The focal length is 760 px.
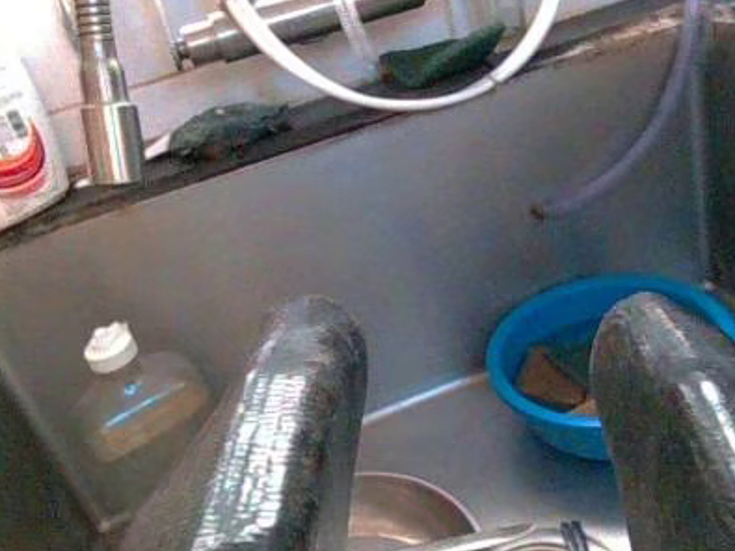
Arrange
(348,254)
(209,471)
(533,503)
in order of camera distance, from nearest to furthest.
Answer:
(209,471), (533,503), (348,254)

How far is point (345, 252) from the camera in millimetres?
496

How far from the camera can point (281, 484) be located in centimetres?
6.2

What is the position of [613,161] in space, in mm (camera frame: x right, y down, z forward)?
(177, -83, 521)

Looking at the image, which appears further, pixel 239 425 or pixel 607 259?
pixel 607 259

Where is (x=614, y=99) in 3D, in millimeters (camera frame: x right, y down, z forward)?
(172, -122, 502)

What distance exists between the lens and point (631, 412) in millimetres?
85

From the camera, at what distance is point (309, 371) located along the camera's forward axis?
0.075m

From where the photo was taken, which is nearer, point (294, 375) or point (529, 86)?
point (294, 375)

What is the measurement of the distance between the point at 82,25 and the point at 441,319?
31.2cm

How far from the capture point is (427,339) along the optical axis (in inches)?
21.10

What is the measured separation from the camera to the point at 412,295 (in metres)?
0.520

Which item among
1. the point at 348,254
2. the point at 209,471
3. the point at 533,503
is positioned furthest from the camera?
the point at 348,254

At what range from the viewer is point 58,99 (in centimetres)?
49.0

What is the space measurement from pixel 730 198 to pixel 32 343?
0.475 m

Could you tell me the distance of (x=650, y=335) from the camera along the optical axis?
85 millimetres

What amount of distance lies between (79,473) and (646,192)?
1.446ft

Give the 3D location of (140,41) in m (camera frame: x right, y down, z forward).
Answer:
(-0.140, -0.145, 0.473)

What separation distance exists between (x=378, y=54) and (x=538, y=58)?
0.353 feet

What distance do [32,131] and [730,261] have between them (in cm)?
48.2

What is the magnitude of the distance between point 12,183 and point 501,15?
330mm

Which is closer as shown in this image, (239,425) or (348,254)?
(239,425)

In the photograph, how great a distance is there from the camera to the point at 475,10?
50.2 centimetres
